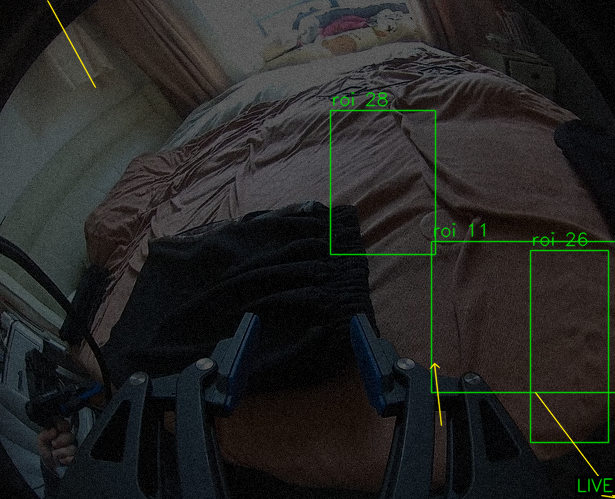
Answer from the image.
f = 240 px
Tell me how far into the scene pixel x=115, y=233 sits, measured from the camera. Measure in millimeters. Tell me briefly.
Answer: The camera sees pixel x=115, y=233 at a depth of 682mm.
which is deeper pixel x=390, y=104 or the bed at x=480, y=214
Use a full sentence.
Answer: Checking pixel x=390, y=104 against the bed at x=480, y=214, the farther from the camera turns out to be pixel x=390, y=104.
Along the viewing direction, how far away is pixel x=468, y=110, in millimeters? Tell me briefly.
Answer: The camera sees pixel x=468, y=110 at a depth of 288mm.
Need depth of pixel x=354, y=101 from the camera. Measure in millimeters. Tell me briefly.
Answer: Measured from the camera, pixel x=354, y=101 is 430mm away.
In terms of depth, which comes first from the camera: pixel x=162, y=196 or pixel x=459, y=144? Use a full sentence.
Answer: Between pixel x=162, y=196 and pixel x=459, y=144, the one more in the foreground is pixel x=459, y=144.
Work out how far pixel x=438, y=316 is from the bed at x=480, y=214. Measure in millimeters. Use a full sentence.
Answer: Measured point to point, pixel x=438, y=316 and the bed at x=480, y=214 are 108mm apart.
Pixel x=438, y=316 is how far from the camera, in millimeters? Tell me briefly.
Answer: From the viewpoint of this photo, pixel x=438, y=316 is 163mm away.
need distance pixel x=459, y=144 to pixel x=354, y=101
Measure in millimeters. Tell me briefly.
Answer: The 3D distance between pixel x=459, y=144 and pixel x=354, y=101 comes to 274mm.
